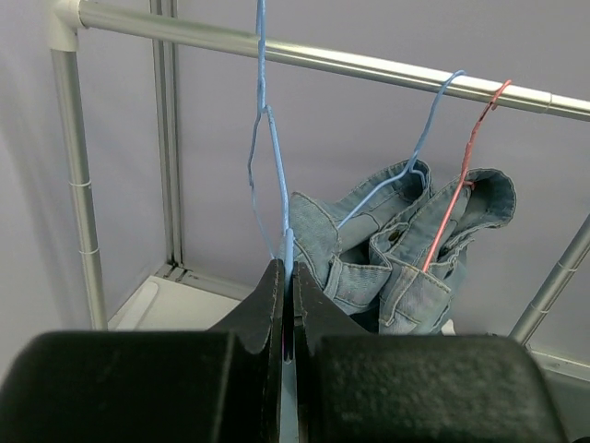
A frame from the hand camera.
How far back from the lens is the rail at (369, 66), in centimetres? Leave out the unit.
32.3
So how far away from us is the spot at (8, 200) in this picture, in centimetres? Leave out the unit.
40.5
Tell me how far into the scene the spot at (237, 23) sits, measured from the camera. (in centimetres) Leave out the unit.
56.5
Straight-line distance, the spot at (351, 302) to the rail at (369, 66), in centimetres? Leave out the unit.
21.2
Distance of the spot at (468, 47) from the lens, in centimetres? Leave out the unit.
51.1
depth from camera for the spot at (174, 82)
(in centimetres) Leave out the unit.
63.4
Estimate depth: the spot at (351, 302). (in centimetres) Leave out the unit.
32.0
